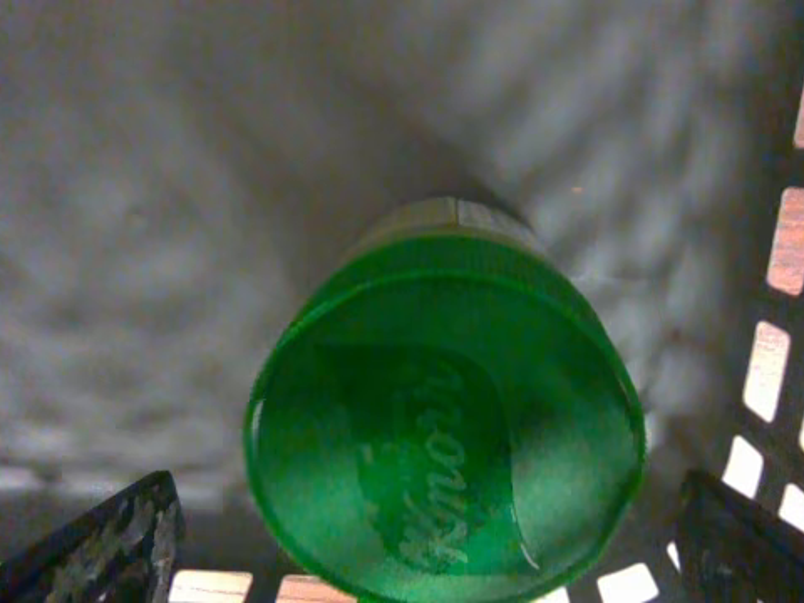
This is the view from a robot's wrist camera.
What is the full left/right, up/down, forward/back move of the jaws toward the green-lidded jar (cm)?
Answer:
0.2 cm to the right, 1.5 cm up, 0.1 cm back
